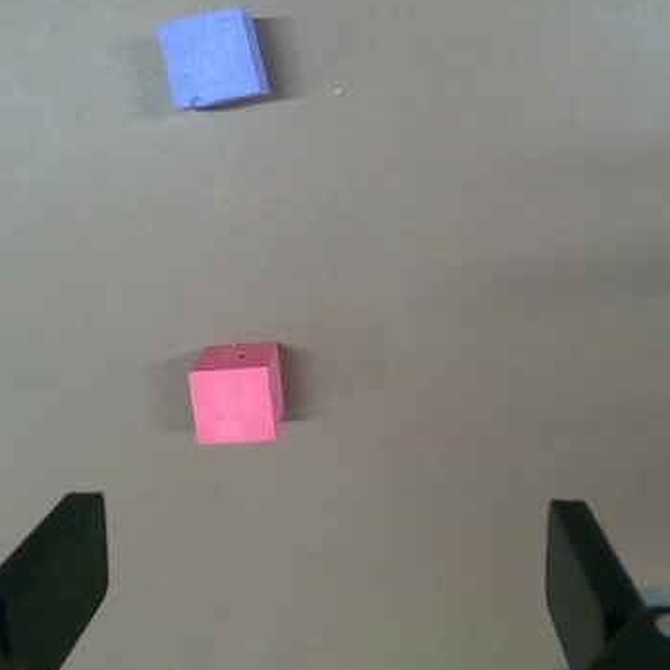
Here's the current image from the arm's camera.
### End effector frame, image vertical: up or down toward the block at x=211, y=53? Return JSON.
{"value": "up"}

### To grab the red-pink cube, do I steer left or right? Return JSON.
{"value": "left"}

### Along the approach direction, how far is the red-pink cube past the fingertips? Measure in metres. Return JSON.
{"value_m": 0.391}

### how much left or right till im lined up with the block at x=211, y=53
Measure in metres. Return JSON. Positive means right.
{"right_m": -0.103}

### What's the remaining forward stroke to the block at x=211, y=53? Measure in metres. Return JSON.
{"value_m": 0.366}

